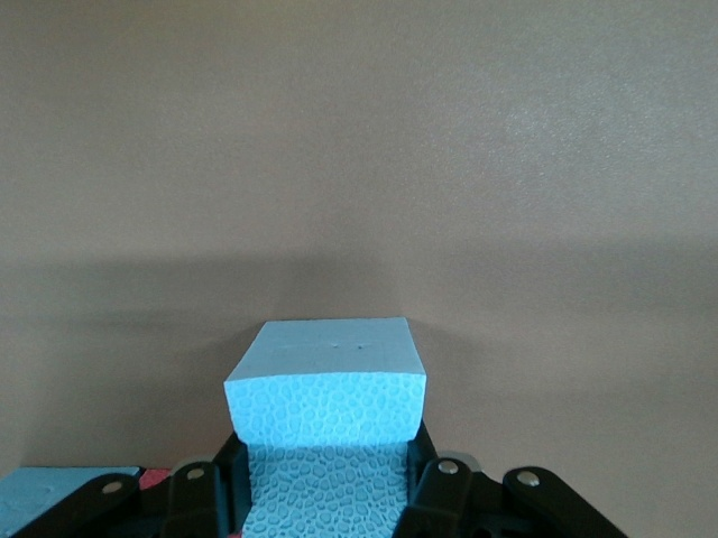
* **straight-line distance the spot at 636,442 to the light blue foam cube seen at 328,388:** 15.0 centimetres
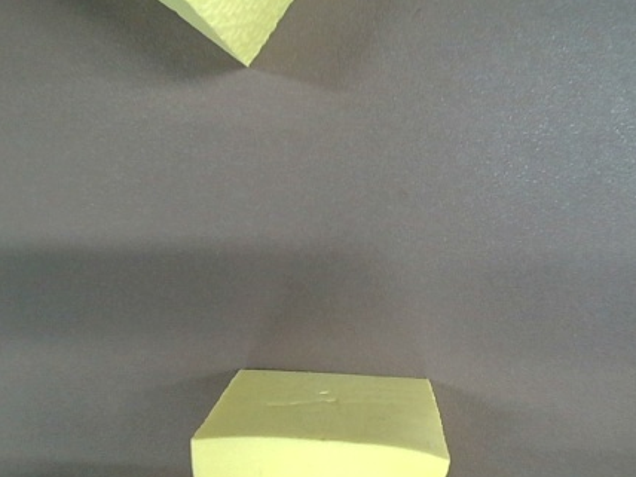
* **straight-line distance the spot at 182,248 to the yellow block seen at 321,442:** 8.9 centimetres
